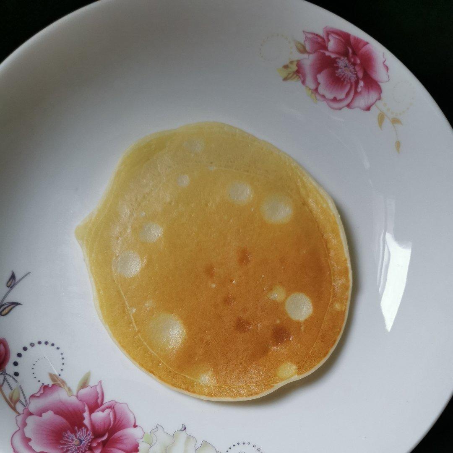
The spot at 320,381 — depth? No need to be exact. Use a full sentence.
The estimated depth of the spot at 320,381 from the camera is 234 mm.
I need to know if the pancake at 218,262 is closer than 99 mm to the camera. Reply YES or NO.
NO
The spot at 447,221 is how far from the camera? No need to be exact. Use a full sentence.
The distance between the lens and the spot at 447,221 is 231 mm.
